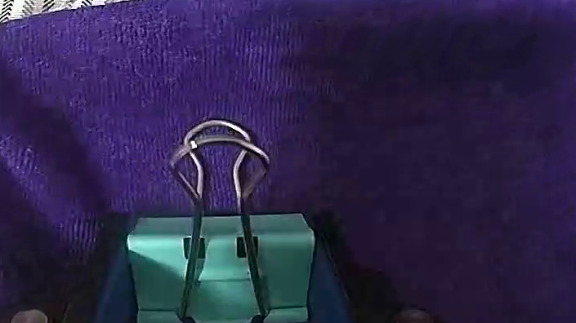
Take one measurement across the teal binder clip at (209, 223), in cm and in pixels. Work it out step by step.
True span ≈ 3.9 cm
Opposite edges: (136, 223), (307, 223)
Span in pixels = 307 − 136 = 171 px
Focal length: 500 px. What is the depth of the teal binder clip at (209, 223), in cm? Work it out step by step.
Distance = focal length × true span ÷ span in pixels = 500 × 3.9 ÷ 171 = 11.4 cm
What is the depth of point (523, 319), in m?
0.115
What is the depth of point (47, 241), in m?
0.108
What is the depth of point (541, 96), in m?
0.149
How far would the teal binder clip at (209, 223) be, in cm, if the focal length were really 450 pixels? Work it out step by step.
Distance = focal length × true span ÷ span in pixels = 450 × 3.9 ÷ 171 = 10.3 cm
